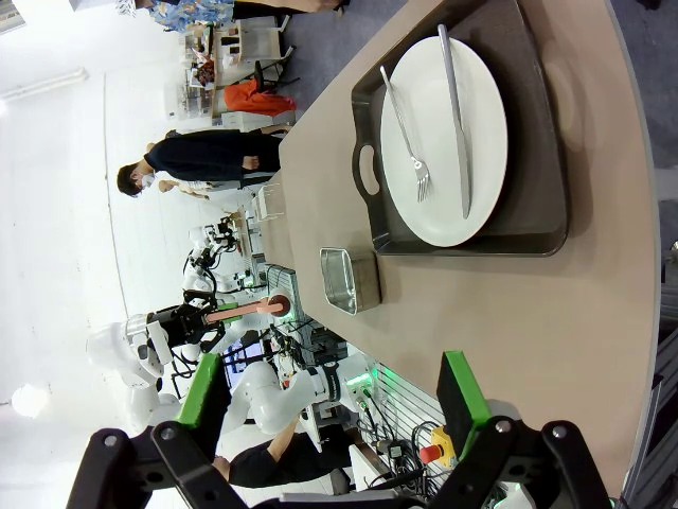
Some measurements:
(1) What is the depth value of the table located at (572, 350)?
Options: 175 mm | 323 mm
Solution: 323 mm
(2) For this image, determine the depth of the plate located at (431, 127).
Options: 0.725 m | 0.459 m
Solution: 0.459 m
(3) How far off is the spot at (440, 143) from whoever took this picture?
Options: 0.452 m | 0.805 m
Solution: 0.452 m
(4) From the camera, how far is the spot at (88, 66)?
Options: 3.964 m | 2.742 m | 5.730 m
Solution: 3.964 m
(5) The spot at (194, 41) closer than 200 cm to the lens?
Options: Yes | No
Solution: No
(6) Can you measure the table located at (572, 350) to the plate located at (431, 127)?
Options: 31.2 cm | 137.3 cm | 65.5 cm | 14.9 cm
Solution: 31.2 cm
